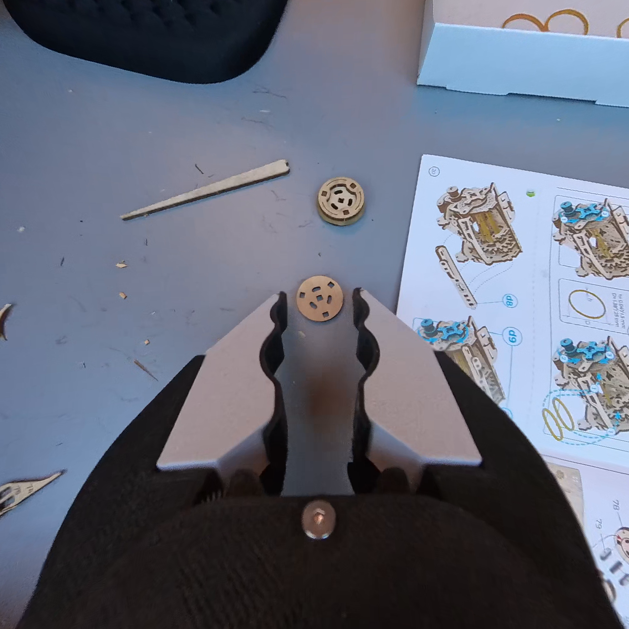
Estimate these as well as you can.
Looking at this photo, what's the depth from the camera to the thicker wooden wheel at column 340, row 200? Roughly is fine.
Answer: Around 7 inches.
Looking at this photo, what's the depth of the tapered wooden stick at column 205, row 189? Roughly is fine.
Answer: Around 7 inches.
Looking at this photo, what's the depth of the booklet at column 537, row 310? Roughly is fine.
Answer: Around 6 inches.
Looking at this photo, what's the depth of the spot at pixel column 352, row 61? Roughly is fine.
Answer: Around 8 inches.
